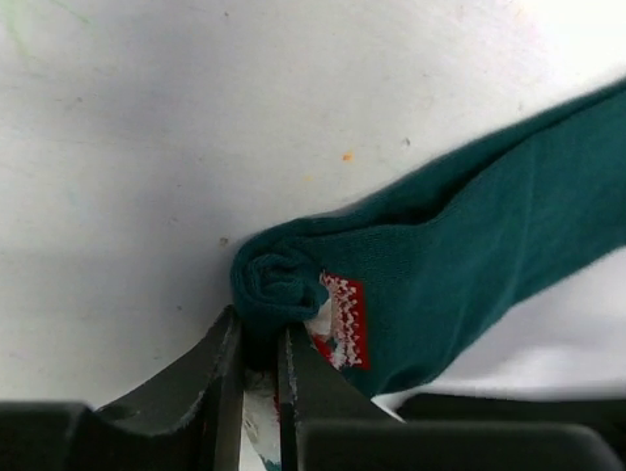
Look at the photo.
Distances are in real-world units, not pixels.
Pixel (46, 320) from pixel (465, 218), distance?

0.134 meters

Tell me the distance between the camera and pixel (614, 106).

0.202 meters

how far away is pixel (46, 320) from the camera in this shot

0.125 meters

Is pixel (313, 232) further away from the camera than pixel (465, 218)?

No

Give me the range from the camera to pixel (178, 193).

0.129 meters

